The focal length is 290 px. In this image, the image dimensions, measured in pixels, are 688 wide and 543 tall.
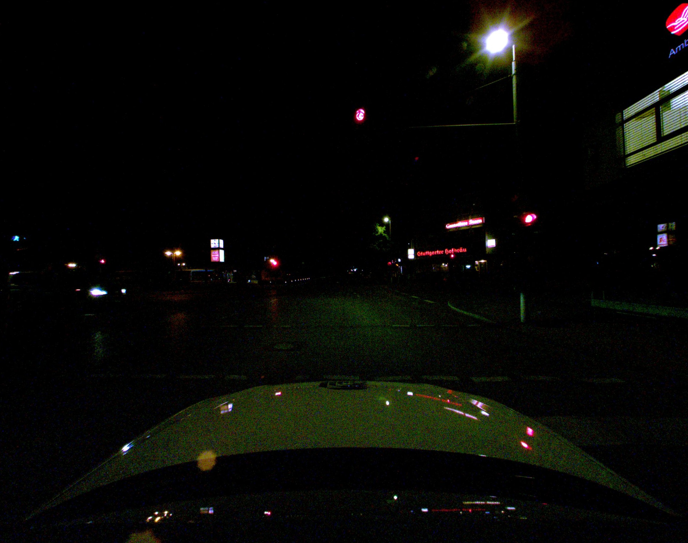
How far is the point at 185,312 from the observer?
487 inches

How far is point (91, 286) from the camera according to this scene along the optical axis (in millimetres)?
13598

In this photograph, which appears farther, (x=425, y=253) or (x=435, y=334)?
(x=425, y=253)

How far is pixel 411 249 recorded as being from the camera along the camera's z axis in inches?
1652

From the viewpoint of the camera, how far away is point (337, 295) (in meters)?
19.9

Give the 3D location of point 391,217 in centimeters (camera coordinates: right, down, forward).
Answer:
(643, -722, 3964)

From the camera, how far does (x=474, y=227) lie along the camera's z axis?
3410cm

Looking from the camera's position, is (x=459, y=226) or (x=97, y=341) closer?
(x=97, y=341)

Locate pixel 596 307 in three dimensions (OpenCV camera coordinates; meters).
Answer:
(8.52, 1.20, 10.04)

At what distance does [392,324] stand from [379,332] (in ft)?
3.97

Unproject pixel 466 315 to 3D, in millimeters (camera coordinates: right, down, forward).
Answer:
(4207, 1485, 10117)

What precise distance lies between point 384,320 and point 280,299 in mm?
8906

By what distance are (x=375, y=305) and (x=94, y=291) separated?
13.1 meters

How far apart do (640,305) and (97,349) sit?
14212 millimetres

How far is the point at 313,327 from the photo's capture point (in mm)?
8041

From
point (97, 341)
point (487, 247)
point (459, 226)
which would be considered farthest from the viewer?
point (459, 226)

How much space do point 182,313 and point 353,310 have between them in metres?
7.01

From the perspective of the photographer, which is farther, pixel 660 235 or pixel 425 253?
pixel 425 253

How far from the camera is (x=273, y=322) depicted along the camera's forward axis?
913cm

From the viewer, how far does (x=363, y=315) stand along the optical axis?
407 inches

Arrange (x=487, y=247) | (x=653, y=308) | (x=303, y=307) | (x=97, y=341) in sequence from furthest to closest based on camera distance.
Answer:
(x=487, y=247) > (x=303, y=307) > (x=653, y=308) > (x=97, y=341)

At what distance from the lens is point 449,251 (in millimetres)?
36445

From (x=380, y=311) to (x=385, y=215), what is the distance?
33562 mm
